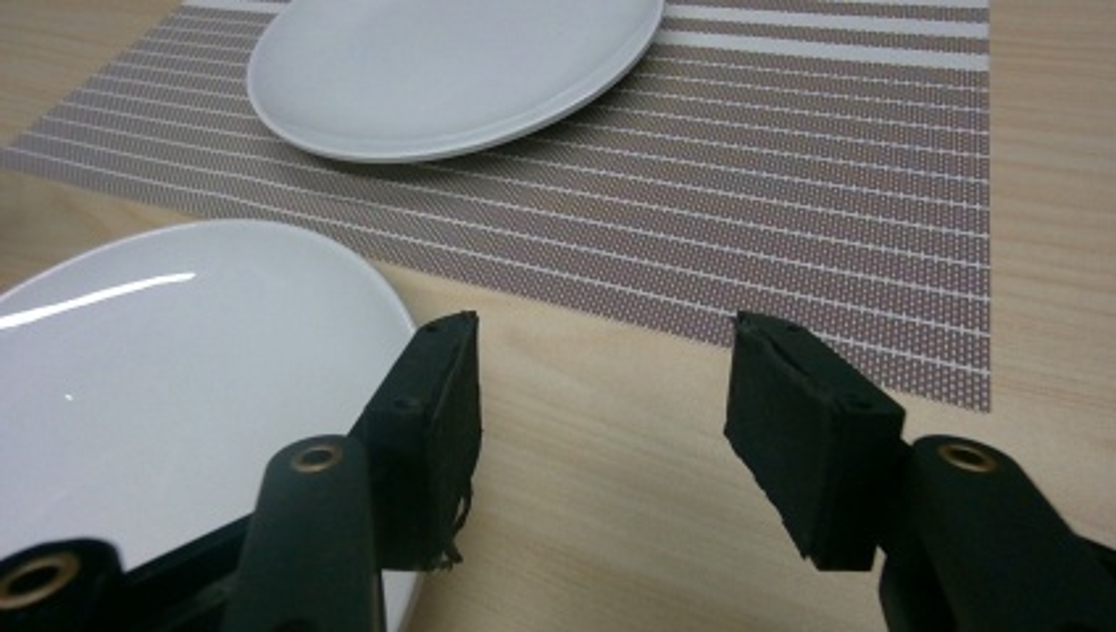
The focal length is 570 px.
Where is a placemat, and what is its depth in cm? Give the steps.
Location: (761, 183)
Opposite edges: (169, 205), (988, 205)
Size in the image = 988 - 169 = 819 px
Physical size: about 32.4 cm
Distance from the camera = focal length * physical size / size in the image = 570 * 32.4 / 819 = 22.5 cm
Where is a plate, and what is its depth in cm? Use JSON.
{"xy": [393, 80], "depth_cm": 27.6}
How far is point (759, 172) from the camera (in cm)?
21.2
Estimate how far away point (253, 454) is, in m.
0.176
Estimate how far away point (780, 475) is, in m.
0.080
